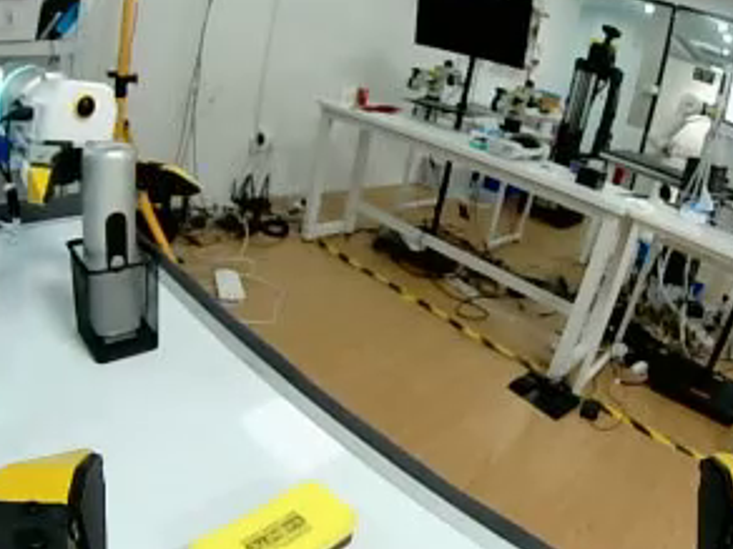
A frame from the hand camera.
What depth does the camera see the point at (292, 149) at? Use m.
~3.20 m
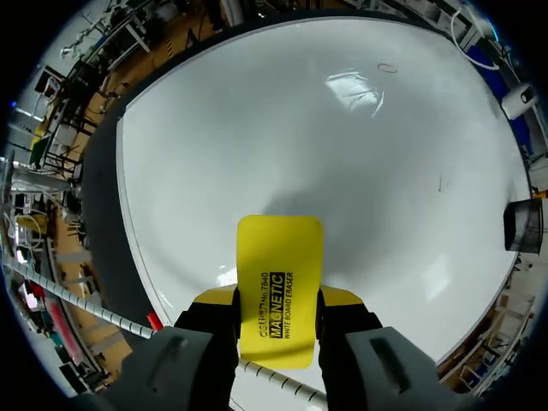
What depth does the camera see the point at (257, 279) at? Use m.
~0.09 m
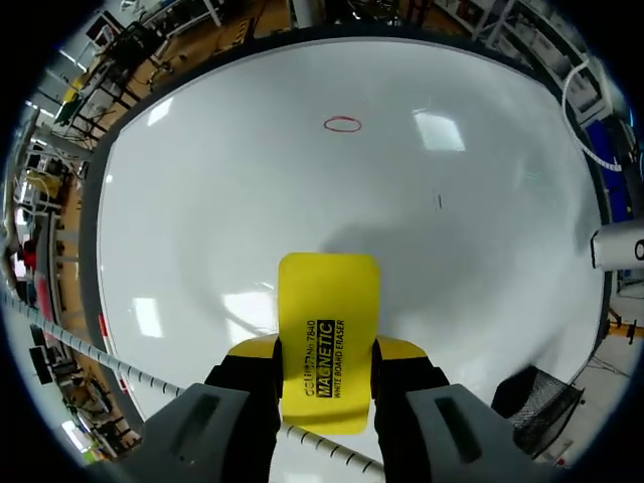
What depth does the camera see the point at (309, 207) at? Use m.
~0.16 m
